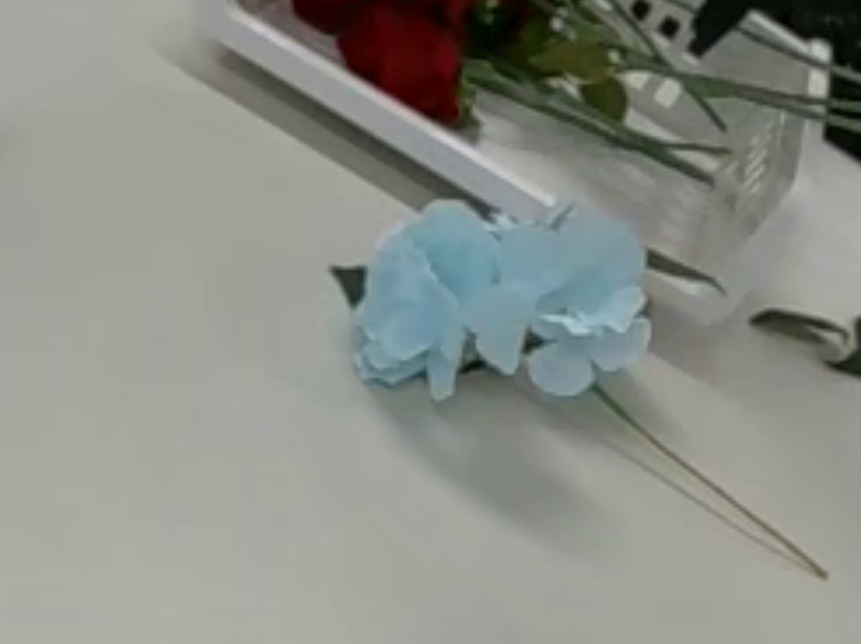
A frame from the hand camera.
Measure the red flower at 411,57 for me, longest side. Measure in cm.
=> 7.6
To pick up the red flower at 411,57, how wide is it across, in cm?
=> 4.8
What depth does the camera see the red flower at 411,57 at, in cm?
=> 80.3
